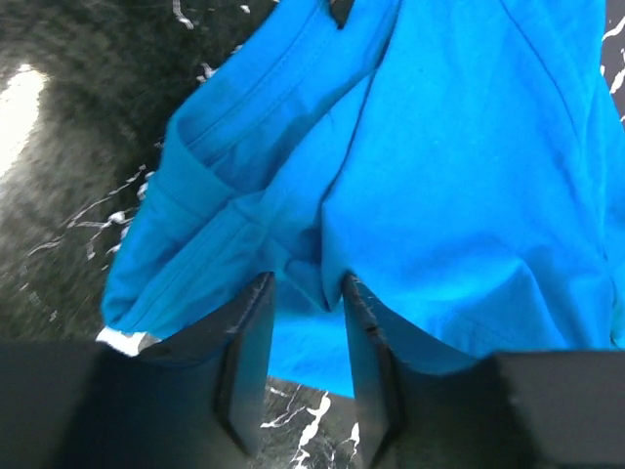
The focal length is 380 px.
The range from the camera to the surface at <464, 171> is 0.18 metres.
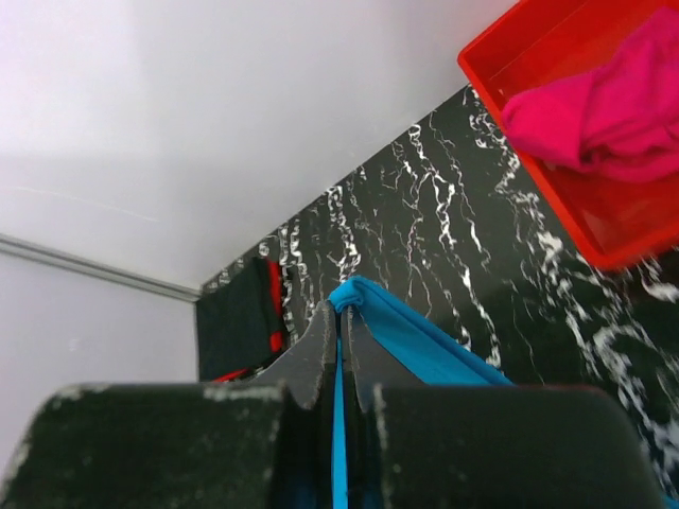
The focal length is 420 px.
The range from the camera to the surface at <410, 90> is 0.74 metres.
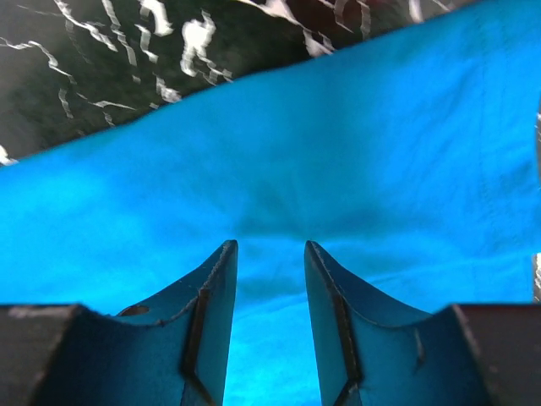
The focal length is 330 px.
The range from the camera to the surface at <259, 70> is 0.14 metres.
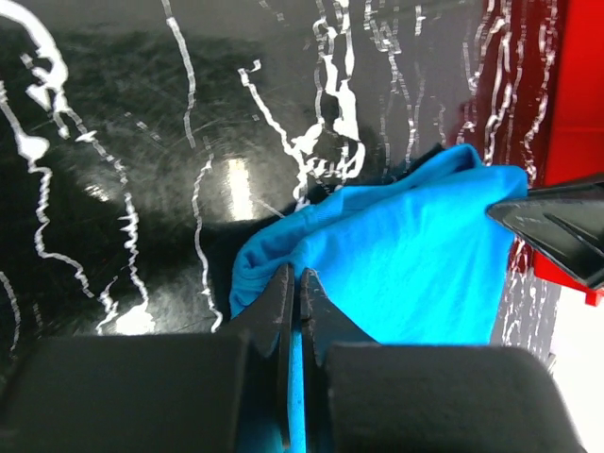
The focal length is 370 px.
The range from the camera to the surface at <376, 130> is 0.22 metres.
